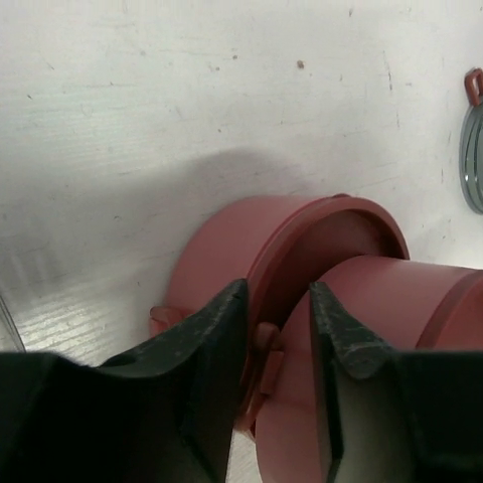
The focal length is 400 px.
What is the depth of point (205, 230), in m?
0.219
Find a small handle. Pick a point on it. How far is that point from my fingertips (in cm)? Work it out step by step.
Where the fingertips would meet: pixel (278, 289), depth ≈ 14.9 cm
Small handle: pixel (475, 79), depth ≈ 46.3 cm
Ahead = object depth − fingertip depth = 46.3 − 14.9 = 31.4 cm
Right of the fingertips ≈ 22.2 cm
Down from the fingertips ≈ -21.2 cm
Distance = √(ahead² + right² + down²) = √(31.4² + 22.2² + (-21.2)²) = 43.9 cm
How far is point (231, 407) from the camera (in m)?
0.110
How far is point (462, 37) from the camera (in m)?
0.434
